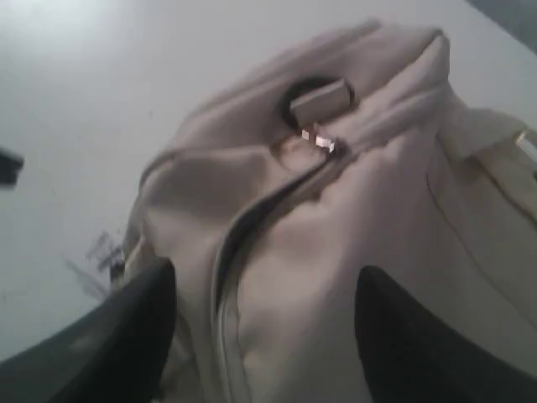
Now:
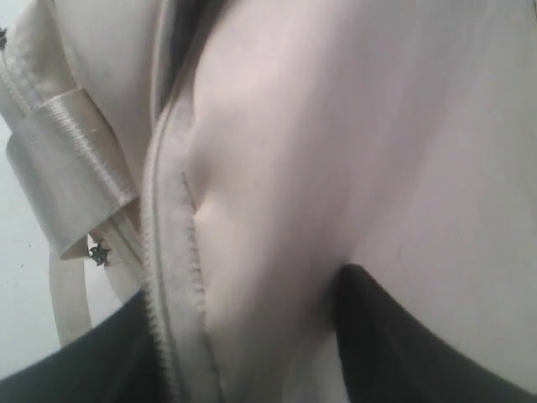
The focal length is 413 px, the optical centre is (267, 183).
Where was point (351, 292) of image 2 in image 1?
on the gripper
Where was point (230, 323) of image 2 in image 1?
out of view
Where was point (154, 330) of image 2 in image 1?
on the gripper
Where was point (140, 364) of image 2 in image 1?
on the gripper
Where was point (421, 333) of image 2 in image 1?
on the gripper
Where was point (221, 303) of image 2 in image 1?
out of view
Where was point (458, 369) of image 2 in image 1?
on the gripper
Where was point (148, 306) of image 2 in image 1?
on the gripper
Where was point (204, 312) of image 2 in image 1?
out of view
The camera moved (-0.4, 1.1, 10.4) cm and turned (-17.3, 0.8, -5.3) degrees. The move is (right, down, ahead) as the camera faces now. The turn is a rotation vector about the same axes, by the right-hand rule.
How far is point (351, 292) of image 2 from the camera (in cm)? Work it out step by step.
In image 1: it moves with the camera, so can't triangulate
Depth ≈ 10.4 cm
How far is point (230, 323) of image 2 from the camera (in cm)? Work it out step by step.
In image 1: out of view, so can't triangulate
Depth ≈ 8.2 cm
